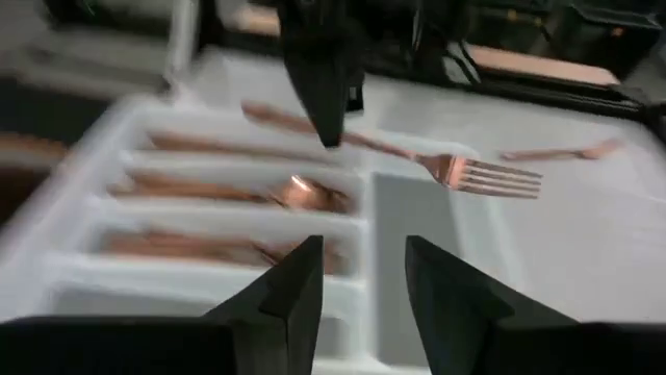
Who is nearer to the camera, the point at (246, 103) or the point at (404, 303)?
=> point at (404, 303)
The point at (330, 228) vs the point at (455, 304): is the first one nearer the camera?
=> no
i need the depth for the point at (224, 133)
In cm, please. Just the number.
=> 36.8
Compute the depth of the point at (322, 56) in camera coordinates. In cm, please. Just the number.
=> 22.9
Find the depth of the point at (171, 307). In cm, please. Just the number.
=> 26.6
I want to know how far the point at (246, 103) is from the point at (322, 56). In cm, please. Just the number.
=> 26.0
